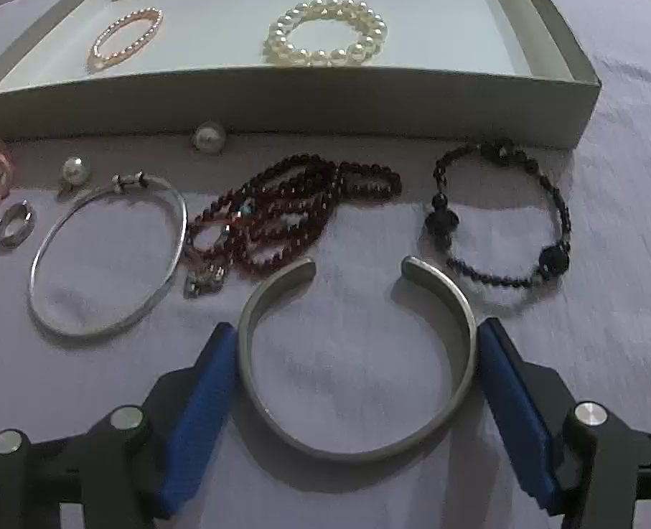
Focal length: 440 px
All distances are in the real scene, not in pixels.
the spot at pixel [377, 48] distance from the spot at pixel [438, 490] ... 0.193 metres.
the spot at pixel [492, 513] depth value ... 0.095 metres.
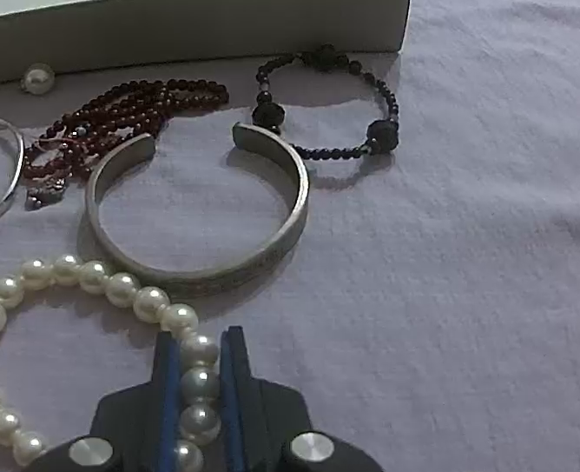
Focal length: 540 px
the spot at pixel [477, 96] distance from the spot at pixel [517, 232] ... 0.069 metres.
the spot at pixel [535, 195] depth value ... 0.165 metres.
